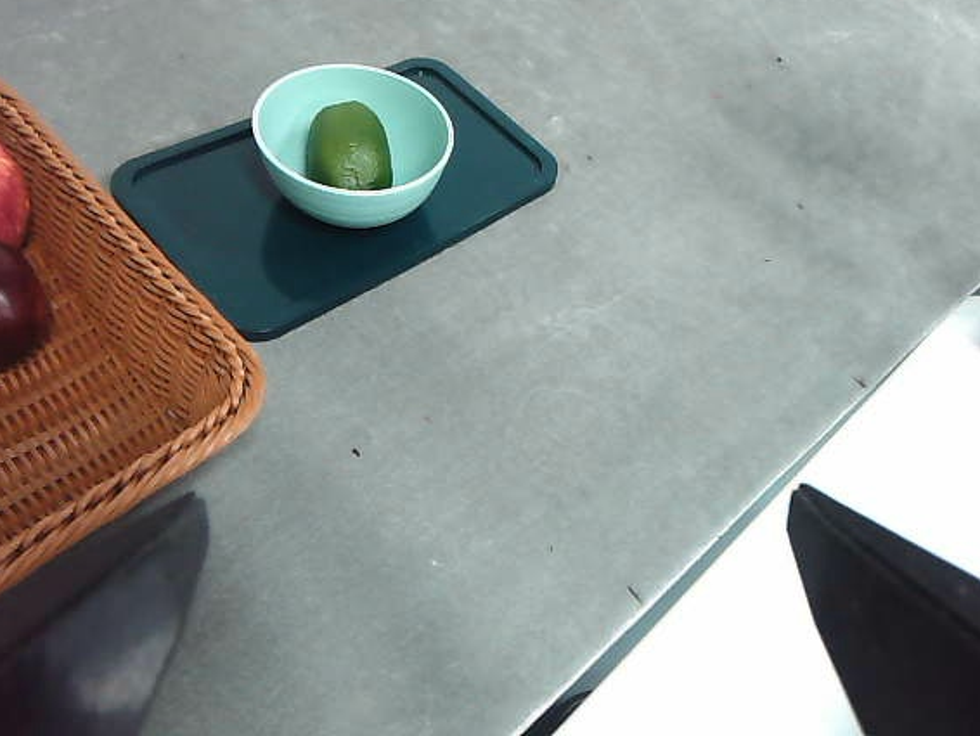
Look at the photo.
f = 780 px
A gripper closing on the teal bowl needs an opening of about twelve centimetres.
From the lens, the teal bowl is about fifty-two centimetres away.
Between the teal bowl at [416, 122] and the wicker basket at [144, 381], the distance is twenty-four centimetres.
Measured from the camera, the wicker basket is forty centimetres away.
